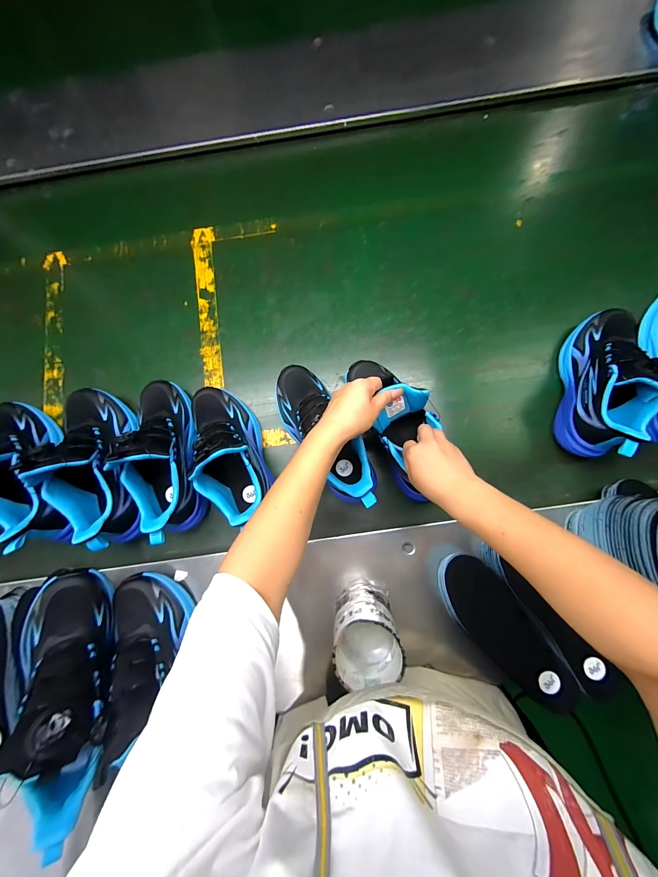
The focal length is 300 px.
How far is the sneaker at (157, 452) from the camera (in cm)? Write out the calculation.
Edges: (150, 382), (176, 531)
Real span across the line of sight ≈ 22.9 cm
Span in the image = √((176 − 150)² + (531 − 382)²) = 151 px
Distance = focal length × real span / span in the image = 300 × 22.9 / 151 = 45.5 cm
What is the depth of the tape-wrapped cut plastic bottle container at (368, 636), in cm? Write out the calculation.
Edges: (352, 583), (377, 686)
Real span across the line of sight ≈ 14.6 cm
Span in the image = √((377 − 352)² + (686 − 583)²) = 106 px
Distance = focal length × real span / span in the image = 300 × 14.6 / 106 = 41.3 cm
